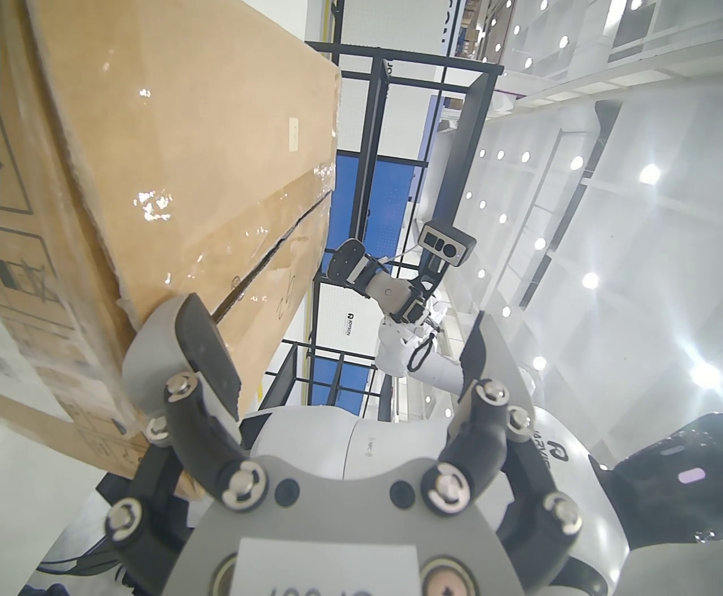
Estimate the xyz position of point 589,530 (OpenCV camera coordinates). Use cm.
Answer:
(33.3, 31.1, 32.8)

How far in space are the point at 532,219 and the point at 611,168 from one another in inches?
55.54

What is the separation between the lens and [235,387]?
9.2 centimetres

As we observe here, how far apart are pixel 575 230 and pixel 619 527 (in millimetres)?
5527

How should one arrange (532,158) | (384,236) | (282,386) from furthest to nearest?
(532,158), (384,236), (282,386)

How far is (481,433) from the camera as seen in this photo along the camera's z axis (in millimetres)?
69

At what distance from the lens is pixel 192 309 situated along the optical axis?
0.088m

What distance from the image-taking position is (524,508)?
6.7 cm

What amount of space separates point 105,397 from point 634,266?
560.6cm

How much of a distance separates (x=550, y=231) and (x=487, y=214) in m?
1.377

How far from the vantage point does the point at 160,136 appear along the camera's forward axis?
0.242 feet

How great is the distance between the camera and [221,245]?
0.390 feet

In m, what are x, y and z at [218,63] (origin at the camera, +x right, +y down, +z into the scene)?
(-0.044, -0.083, 0.089)

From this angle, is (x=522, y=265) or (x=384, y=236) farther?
(x=522, y=265)

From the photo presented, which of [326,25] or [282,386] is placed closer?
[282,386]

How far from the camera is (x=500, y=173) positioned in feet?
18.064

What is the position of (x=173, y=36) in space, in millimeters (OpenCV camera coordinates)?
(-47, -73, 68)

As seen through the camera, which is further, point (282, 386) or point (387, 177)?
point (387, 177)

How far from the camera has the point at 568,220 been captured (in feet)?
14.609

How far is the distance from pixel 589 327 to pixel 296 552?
19.165 feet

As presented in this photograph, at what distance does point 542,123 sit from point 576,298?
3.177m

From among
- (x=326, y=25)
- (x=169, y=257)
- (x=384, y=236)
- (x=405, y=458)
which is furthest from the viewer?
(x=384, y=236)

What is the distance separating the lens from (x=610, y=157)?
12.390 ft
